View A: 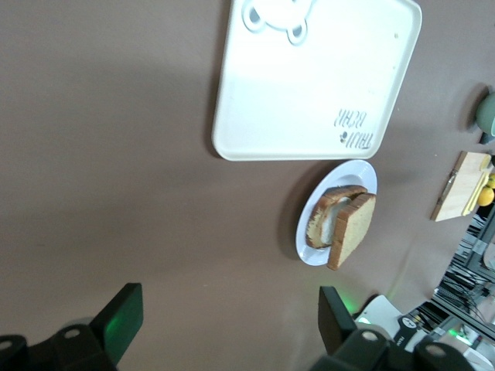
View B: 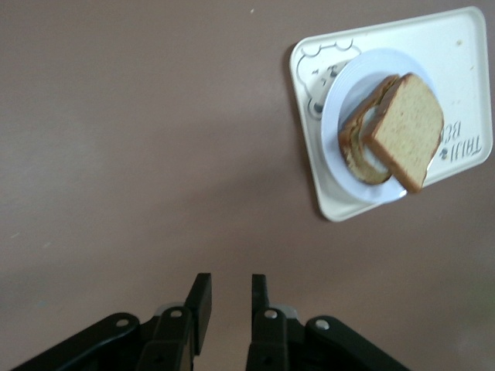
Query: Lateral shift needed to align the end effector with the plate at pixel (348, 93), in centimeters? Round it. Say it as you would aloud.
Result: fifteen centimetres to the right
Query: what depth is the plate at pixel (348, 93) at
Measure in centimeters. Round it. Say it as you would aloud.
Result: forty-two centimetres
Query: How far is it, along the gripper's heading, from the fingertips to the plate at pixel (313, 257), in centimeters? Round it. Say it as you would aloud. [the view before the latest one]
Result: forty centimetres
